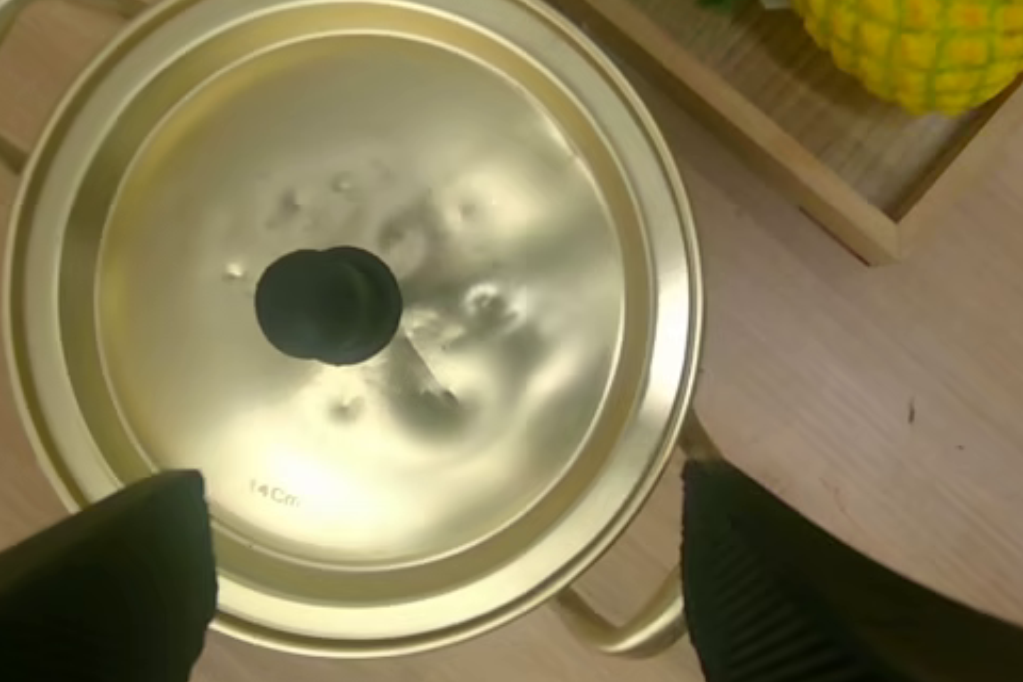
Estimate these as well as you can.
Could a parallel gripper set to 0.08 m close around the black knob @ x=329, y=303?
yes
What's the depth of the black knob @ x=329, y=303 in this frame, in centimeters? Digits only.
17.3
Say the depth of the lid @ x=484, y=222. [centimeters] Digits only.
19.9
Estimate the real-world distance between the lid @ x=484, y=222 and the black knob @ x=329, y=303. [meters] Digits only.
0.044
